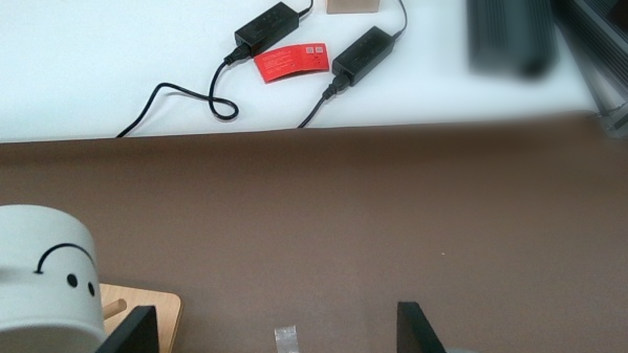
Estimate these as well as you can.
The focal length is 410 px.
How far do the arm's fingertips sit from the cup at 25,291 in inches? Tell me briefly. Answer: Distance from the fingertips to the cup at 25,291: 5.3 in.
